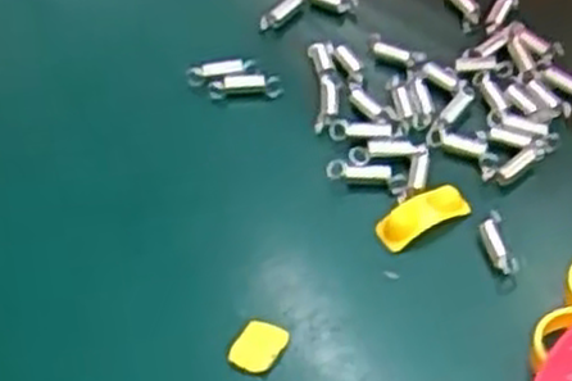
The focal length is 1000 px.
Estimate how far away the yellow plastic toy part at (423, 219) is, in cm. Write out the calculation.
Edges: (378, 239), (461, 193)
True size: about 3.3 cm
Size in the image = sqrt((461 - 378)^2 + (239 - 193)^2) = 95 px
Depth = focal length * true size / size in the image = 1000 * 3.3 / 95 = 34.7 cm
